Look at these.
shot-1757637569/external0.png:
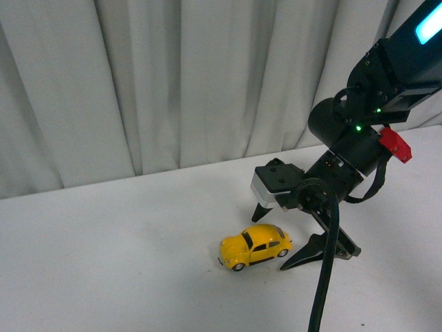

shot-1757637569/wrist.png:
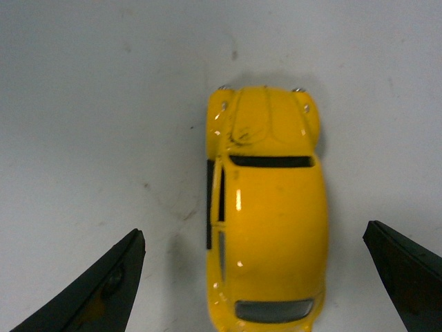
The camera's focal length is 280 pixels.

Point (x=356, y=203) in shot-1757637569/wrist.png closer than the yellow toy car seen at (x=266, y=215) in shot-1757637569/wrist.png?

Nope.

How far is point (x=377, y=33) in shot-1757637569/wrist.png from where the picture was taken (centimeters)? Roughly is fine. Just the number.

15

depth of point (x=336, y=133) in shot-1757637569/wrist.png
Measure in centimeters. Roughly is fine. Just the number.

14

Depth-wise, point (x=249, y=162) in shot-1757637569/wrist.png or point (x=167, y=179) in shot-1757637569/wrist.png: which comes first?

point (x=249, y=162) in shot-1757637569/wrist.png

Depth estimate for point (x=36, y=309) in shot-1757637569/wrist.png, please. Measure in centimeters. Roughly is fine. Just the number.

11

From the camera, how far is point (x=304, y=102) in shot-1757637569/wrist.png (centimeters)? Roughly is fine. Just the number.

11

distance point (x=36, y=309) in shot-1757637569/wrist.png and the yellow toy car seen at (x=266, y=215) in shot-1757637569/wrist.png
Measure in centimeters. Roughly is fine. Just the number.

11

